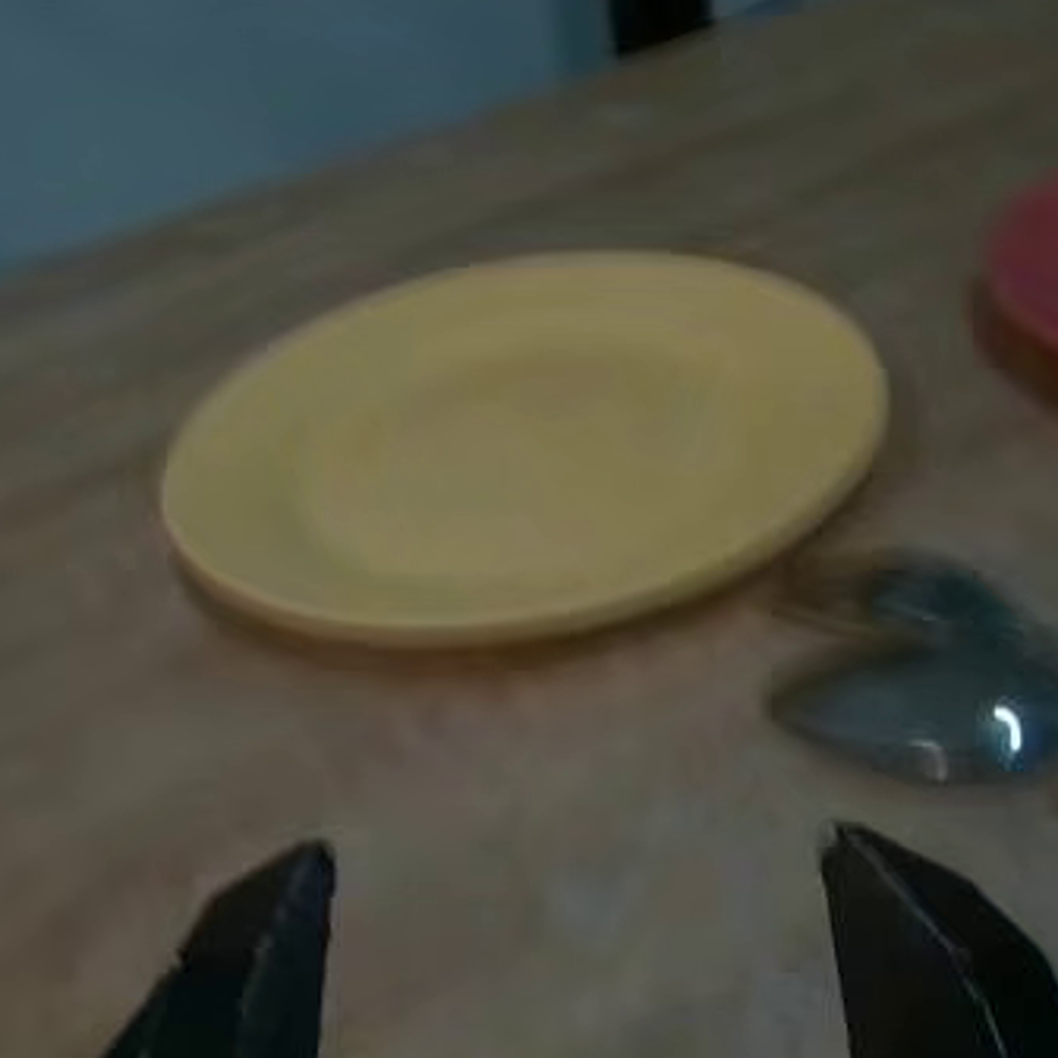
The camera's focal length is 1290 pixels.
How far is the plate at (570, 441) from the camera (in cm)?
34.3
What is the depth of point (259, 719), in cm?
29.2
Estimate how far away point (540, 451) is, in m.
0.361
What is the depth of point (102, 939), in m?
0.248
